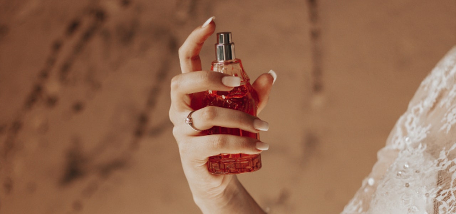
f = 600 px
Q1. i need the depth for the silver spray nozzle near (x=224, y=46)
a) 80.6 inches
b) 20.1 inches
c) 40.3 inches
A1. b

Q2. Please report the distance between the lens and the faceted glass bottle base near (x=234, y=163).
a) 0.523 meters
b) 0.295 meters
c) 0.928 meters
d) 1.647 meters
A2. a

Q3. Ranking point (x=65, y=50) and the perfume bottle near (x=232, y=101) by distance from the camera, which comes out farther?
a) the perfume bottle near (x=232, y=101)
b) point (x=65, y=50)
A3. b

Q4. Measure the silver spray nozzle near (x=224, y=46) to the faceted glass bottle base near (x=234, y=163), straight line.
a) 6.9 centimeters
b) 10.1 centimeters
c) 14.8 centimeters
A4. b

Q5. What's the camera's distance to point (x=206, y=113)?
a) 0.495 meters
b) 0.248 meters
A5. a

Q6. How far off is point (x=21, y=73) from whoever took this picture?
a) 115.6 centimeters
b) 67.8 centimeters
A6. b

